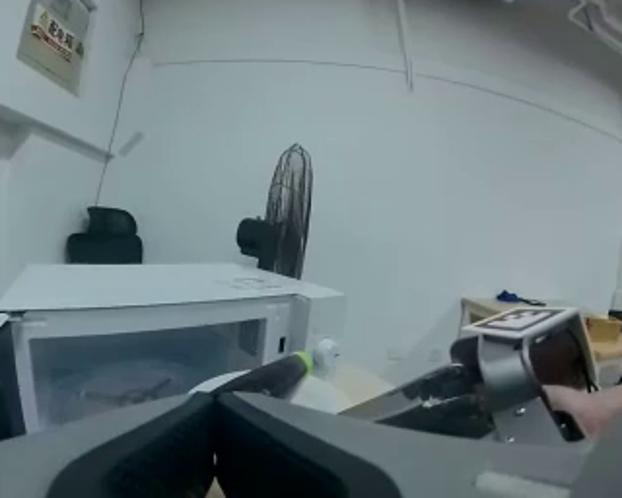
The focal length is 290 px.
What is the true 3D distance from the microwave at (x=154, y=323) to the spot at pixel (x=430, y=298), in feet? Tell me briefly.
Approximately 6.4 feet.

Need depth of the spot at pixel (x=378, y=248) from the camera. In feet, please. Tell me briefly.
6.1 feet from the camera.

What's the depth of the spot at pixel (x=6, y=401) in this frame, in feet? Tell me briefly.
Its depth is about 0.4 feet.

